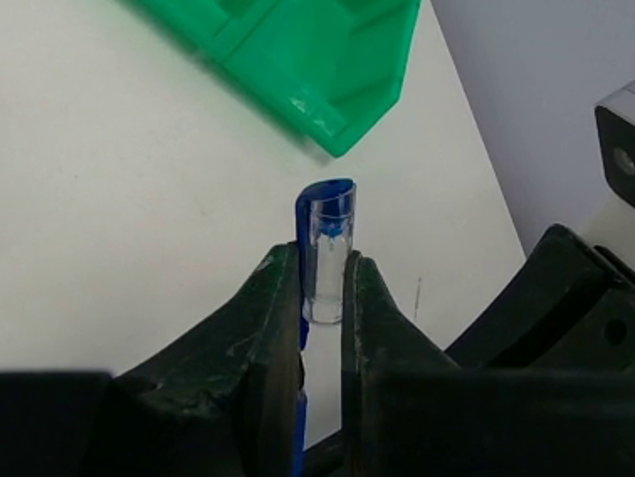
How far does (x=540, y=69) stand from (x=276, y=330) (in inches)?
27.68

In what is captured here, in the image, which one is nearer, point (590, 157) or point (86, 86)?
point (86, 86)

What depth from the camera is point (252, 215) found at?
468 mm

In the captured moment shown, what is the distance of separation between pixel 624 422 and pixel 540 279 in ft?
0.606

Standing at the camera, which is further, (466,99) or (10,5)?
(466,99)

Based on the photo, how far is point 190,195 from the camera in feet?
1.421

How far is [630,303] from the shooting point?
0.186m

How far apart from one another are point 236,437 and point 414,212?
0.552 metres

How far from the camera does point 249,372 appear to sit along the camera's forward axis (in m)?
0.083

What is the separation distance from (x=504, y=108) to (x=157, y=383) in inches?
29.29

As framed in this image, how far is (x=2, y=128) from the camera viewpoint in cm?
35.4

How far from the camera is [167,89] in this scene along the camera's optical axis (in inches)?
17.24

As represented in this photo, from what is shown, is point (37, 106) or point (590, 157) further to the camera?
point (590, 157)

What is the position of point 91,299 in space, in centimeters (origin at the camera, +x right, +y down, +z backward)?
(-12.3, 3.3, -36.9)

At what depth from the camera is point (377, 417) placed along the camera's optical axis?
0.136 ft

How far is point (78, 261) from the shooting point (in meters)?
0.368

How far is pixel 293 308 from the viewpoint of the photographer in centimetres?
12.5

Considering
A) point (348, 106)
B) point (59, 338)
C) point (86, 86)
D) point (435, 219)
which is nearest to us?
point (59, 338)

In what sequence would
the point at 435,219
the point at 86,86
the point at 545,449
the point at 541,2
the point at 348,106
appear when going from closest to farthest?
1. the point at 545,449
2. the point at 86,86
3. the point at 348,106
4. the point at 435,219
5. the point at 541,2

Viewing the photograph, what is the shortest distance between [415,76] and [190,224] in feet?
1.141

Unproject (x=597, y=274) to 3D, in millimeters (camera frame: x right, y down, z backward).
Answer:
(86, 11, -201)

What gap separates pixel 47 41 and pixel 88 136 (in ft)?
0.198

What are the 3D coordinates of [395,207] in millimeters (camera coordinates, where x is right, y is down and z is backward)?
(71, -28, -593)
